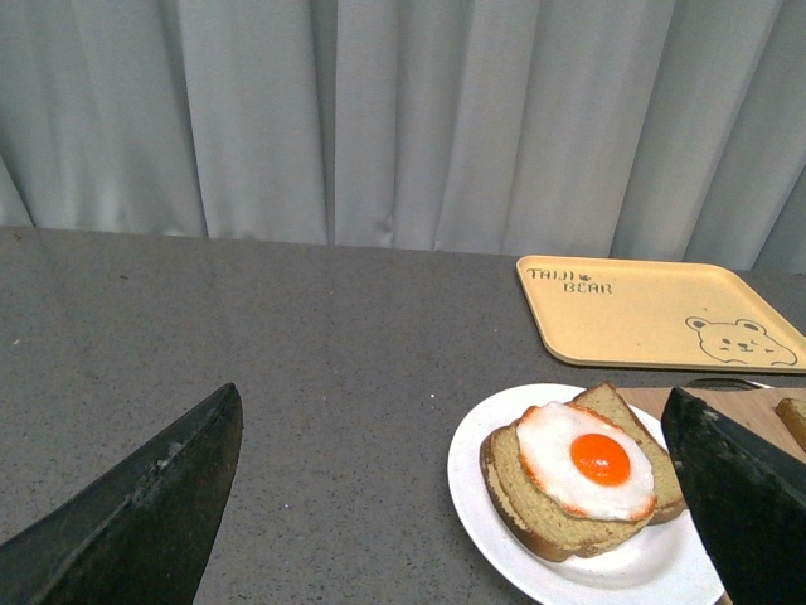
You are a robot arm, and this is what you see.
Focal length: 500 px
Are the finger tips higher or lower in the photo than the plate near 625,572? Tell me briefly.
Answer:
In the photo, the finger tips appear higher than the plate near 625,572.
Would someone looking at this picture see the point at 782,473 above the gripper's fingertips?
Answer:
No.
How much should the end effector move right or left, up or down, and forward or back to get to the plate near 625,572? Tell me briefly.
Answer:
Should be 138 mm right, 249 mm down and 120 mm forward.
